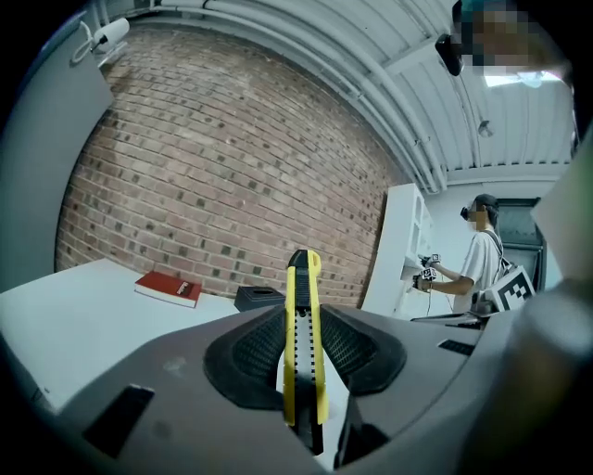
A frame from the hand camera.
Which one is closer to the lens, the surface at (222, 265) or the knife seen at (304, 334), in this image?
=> the knife seen at (304, 334)
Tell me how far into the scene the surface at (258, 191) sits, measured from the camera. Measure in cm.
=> 67.3 cm
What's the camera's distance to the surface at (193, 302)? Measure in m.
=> 0.411 m
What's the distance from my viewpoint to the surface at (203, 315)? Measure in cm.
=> 39.9 cm
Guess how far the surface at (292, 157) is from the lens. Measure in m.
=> 0.752 m
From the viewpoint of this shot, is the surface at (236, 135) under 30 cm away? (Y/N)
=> N
